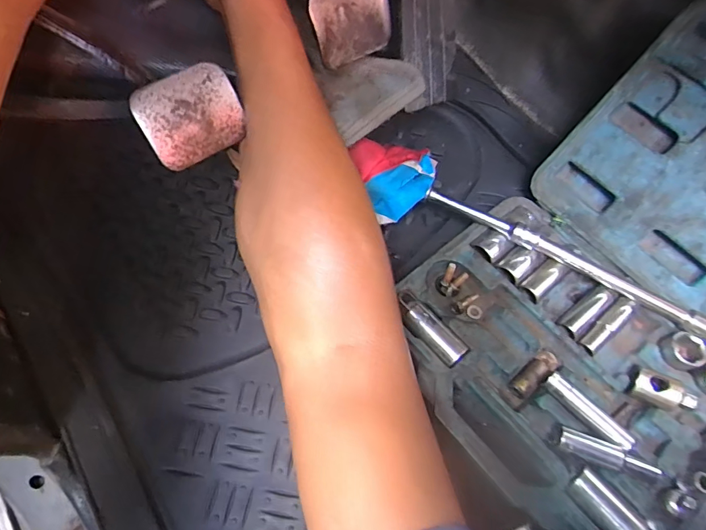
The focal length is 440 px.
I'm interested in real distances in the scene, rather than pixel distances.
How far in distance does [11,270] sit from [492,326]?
1.177 ft

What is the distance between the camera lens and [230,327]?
36.2 centimetres

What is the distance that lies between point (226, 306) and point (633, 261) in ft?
1.103

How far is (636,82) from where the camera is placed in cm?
33.7

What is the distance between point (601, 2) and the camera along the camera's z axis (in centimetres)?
37.6

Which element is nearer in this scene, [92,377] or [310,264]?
[310,264]

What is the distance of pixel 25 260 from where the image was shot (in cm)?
33.0

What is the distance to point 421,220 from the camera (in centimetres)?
41.2

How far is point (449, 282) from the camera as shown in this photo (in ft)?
1.162

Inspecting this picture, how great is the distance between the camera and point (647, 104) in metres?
0.337

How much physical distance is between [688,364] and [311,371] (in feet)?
0.905

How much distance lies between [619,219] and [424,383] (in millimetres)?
207

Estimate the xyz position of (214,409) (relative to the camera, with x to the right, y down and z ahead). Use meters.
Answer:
(-0.105, 0.109, 0.332)

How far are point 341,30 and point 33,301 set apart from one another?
0.964 feet

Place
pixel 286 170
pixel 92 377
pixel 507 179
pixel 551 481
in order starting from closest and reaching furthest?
pixel 286 170, pixel 551 481, pixel 92 377, pixel 507 179

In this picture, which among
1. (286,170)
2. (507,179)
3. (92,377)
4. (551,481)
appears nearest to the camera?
(286,170)

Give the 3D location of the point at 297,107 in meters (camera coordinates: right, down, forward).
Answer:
(-0.033, -0.092, 0.258)

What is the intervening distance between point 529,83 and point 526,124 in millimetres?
40

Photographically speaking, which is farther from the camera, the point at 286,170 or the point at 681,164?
the point at 681,164

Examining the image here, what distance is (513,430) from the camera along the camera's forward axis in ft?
0.988

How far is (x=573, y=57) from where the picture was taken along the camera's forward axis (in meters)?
0.417

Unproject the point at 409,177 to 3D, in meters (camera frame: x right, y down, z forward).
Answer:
(0.046, -0.071, 0.359)
